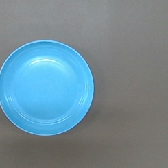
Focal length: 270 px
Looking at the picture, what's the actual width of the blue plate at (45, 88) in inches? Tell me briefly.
7.7 inches, roughly.
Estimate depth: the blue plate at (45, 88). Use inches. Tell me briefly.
Looks like 22.1 inches.
